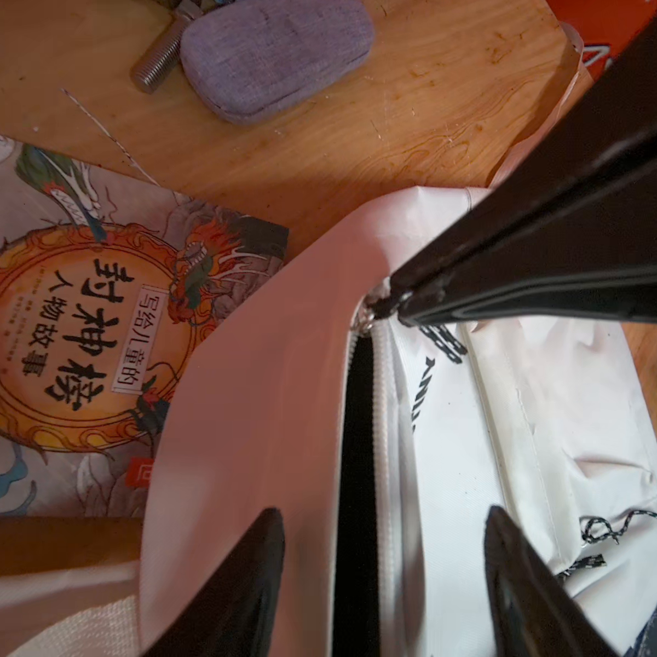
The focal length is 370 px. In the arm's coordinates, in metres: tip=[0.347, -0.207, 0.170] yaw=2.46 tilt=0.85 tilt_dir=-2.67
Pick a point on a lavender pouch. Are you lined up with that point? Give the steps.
Lavender pouch: pixel (273, 51)
Spot straight below the gripper: (378, 528)
Error right in the image ≈ -0.027 m
Error up in the image ≈ 0.255 m
Image right, in the arm's axes = (cos(yaw), sin(yaw)) = (cos(2.46), sin(2.46)) = (-0.777, 0.630)
Image up, in the arm's axes = (-sin(yaw), cos(yaw)) = (-0.630, -0.777)
Move = error right · image right + error up · image up = -0.027 · (-0.777, 0.630) + 0.255 · (-0.630, -0.777) = (-0.140, -0.215) m
New position = tip + move = (0.347, -0.207) + (-0.140, -0.215) = (0.207, -0.422) m
Distance to move = √((-0.140)² + (-0.215)²) = 0.257 m
Lined up (within 0.02 m)? 0.257 ≥ 0.02, so no
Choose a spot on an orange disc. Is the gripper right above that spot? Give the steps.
Orange disc: pixel (75, 318)
Spot straight below the gripper: (378, 528)
Error right in the image ≈ -0.111 m
Error up in the image ≈ 0.078 m
Image right, in the arm's axes = (cos(yaw), sin(yaw)) = (cos(2.46), sin(2.46)) = (-0.777, 0.630)
Image up, in the arm's axes = (-sin(yaw), cos(yaw)) = (-0.630, -0.777)
Move = error right · image right + error up · image up = -0.111 · (-0.777, 0.630) + 0.078 · (-0.630, -0.777) = (0.037, -0.131) m
New position = tip + move = (0.347, -0.207) + (0.037, -0.131) = (0.384, -0.338) m
Distance to move = √(0.037² + (-0.131)²) = 0.136 m
Lined up (within 0.02 m)? 0.136 ≥ 0.02, so no
